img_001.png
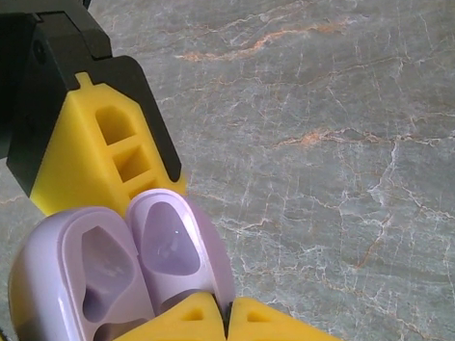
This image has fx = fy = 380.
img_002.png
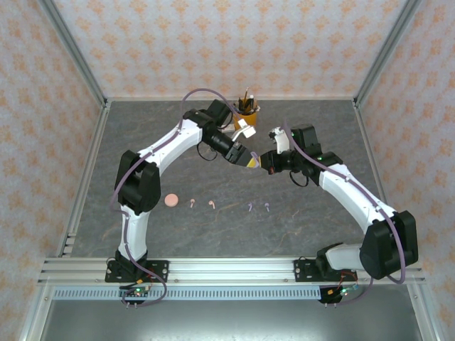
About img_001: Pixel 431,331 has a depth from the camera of 21.5 cm.
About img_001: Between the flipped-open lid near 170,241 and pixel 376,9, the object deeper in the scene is pixel 376,9.
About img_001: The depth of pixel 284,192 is 28.8 cm.
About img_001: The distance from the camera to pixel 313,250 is 26.4 cm.
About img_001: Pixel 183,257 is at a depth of 9.3 cm.
